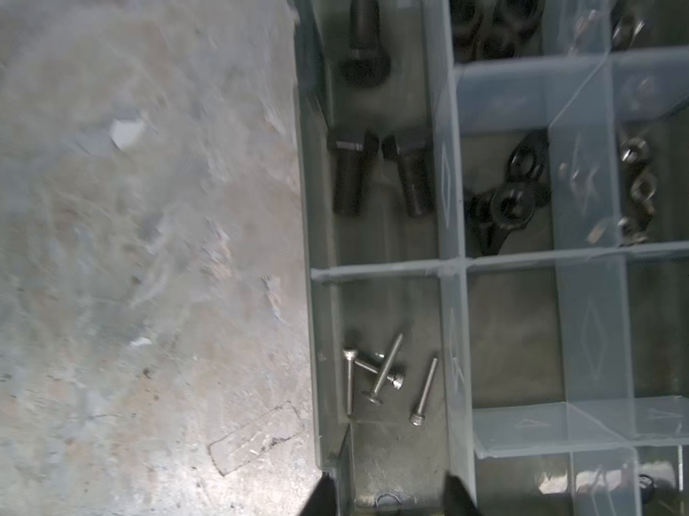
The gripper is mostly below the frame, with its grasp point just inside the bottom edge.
hand lateral shift for the black bolt at 405,146 (inches) ... right 0.5
finger-to-thin silver screw at 350,353 gap (inches) ... 3.9
Gripper-view vertical move to the black bolt at 405,146 ... up
forward reach from the fingertips to the black bolt at 405,146 (inches) ... 4.9
